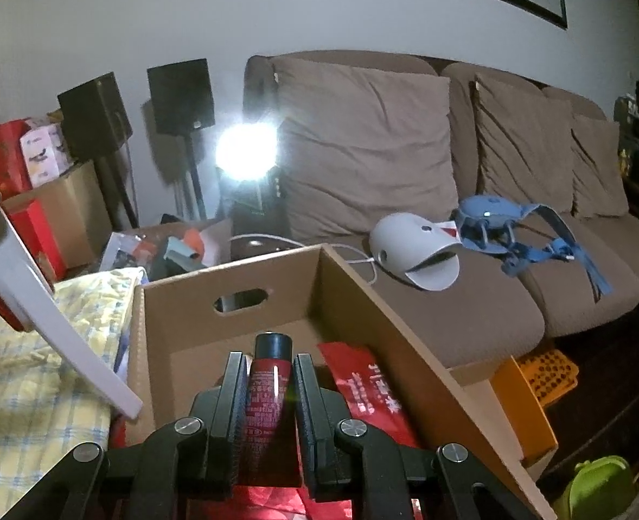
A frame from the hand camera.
If I'm looking through this camera, how far away is the spot at pixel (110, 501)?
Answer:
About 51 millimeters.
When you look at this photo, can you tell me which of the two, the spot at pixel (87, 33) or the spot at pixel (16, 158), is positioned farther away from the camera that took it?
Answer:
The spot at pixel (87, 33).
How far away does the spot at pixel (121, 240) sit from the point where this was shot?
Answer:
About 767 millimeters.
Would you say the spot at pixel (421, 465) or the spot at pixel (526, 229) is farther from the camera?
Answer:
The spot at pixel (526, 229).
Tell me the distance between the spot at pixel (526, 229) and the spot at pixel (110, 501).
Answer:
About 1081 millimeters.
